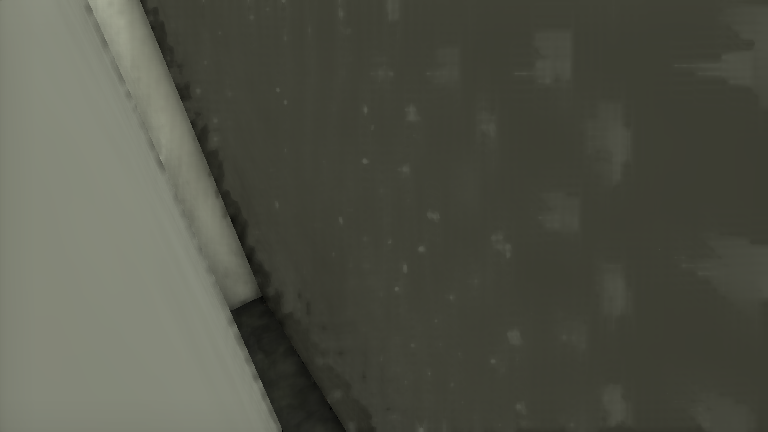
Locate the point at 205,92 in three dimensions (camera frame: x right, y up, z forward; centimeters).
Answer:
(-27.2, 18.8, 66.9)

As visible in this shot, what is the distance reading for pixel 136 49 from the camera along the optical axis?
102.4 centimetres

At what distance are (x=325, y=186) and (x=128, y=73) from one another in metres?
0.953

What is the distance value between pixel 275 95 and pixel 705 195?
0.306 meters

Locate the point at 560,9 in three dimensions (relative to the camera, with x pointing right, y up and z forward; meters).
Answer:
(0.041, 0.048, 0.103)

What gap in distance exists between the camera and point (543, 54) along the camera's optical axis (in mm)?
112

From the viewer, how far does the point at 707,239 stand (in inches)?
3.71

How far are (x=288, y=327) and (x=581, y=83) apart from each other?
978mm

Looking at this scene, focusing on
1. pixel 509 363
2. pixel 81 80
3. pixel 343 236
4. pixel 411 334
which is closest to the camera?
pixel 81 80

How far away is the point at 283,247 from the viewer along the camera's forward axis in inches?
23.81

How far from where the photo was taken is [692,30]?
0.081 m

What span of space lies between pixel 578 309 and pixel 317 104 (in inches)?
7.57

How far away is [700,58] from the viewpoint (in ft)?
0.269

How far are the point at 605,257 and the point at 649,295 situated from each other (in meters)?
0.014

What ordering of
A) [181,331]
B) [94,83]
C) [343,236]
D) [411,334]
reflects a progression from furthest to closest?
[343,236]
[411,334]
[94,83]
[181,331]

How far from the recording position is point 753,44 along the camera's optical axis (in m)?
0.074

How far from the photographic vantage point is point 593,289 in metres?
0.129

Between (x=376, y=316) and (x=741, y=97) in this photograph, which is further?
(x=376, y=316)

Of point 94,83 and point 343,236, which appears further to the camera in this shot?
point 343,236

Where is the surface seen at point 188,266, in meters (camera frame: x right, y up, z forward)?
(-0.075, -0.019, 0.168)

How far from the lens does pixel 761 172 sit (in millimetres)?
81

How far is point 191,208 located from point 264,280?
308mm

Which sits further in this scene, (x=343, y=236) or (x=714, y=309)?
(x=343, y=236)
